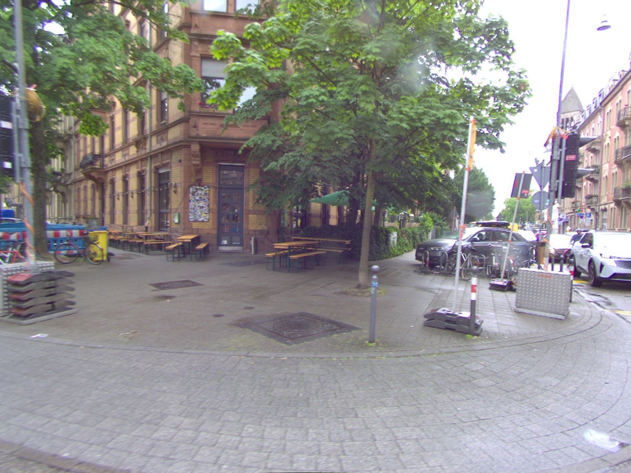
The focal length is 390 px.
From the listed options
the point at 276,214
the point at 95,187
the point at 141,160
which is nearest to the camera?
the point at 276,214

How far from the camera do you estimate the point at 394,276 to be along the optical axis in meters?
10.7

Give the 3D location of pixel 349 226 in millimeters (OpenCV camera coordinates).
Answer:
(1323, -383, 15384)

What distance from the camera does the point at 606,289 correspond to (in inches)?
436

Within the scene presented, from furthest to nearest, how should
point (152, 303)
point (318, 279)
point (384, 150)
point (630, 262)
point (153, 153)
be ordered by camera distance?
point (153, 153) → point (630, 262) → point (318, 279) → point (384, 150) → point (152, 303)

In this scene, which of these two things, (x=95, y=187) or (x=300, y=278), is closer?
(x=300, y=278)

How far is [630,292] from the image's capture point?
406 inches

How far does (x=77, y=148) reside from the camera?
104 ft

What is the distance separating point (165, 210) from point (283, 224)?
219 inches

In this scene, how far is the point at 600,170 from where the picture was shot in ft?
149

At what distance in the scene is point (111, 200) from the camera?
24.2 metres

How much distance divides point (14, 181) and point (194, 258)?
815 cm

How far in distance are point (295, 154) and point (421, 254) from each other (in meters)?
5.98

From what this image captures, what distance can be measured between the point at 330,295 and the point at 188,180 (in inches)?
400

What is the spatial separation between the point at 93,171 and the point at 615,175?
46609 mm

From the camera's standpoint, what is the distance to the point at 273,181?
46.7 feet

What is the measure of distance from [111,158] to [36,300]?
20.1 m

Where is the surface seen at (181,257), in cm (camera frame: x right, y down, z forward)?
(-482, 74, 1382)

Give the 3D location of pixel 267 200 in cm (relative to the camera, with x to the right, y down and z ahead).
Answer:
(-173, -123, 1392)

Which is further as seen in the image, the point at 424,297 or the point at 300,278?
the point at 300,278

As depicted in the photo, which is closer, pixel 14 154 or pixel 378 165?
pixel 14 154

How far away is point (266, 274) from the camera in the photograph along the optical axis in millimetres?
10329

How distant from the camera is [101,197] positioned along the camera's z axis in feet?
85.6
